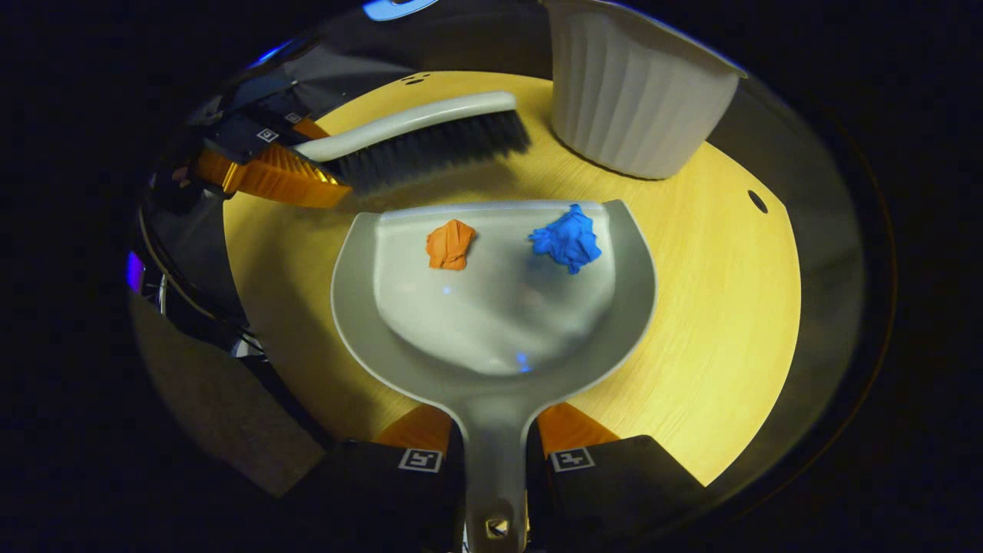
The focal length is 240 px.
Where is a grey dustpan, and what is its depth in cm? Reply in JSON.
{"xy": [491, 329], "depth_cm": 15.9}
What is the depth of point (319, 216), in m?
0.237
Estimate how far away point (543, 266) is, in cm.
16.9
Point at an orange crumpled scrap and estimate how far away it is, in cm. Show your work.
Position in the image: (450, 244)
Opposite edges: (426, 242), (468, 246)
Size in pixels = sqrt((468 - 426)^2 + (246 - 242)^2) = 42 px
Actual size: about 3.1 cm
Depth = focal length * actual size / size in pixels = 240 * 3.1 / 42 = 17.7 cm
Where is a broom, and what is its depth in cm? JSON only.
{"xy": [429, 139], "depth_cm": 12.0}
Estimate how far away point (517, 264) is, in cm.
17.1
